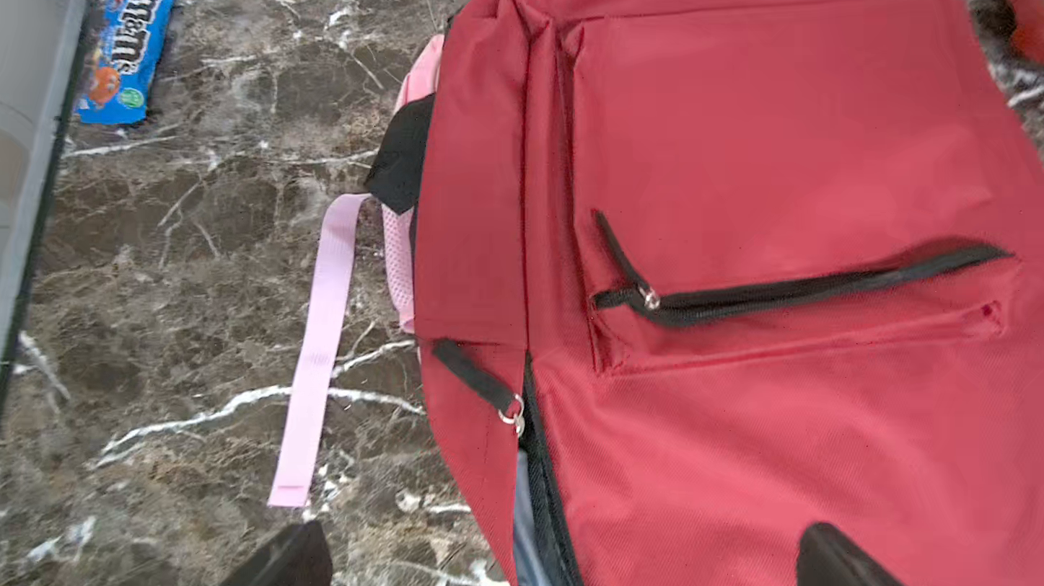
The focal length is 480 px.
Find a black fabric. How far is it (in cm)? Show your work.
Location: (397, 168)
Opposite edges: (388, 207), (406, 103)
Span in pixels = √((406 - 388)² + (207 - 103)²) = 106 px
Actual span ≈ 6.0 cm
Depth = focal length · actual span / span in pixels = 480 · 6.0 / 106 = 27.2 cm
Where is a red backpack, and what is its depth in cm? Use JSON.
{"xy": [777, 390], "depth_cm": 24.9}
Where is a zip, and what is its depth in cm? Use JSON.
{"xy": [681, 309], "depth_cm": 24.7}
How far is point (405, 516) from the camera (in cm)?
33.1
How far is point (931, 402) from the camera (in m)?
0.250
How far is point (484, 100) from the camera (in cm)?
25.6
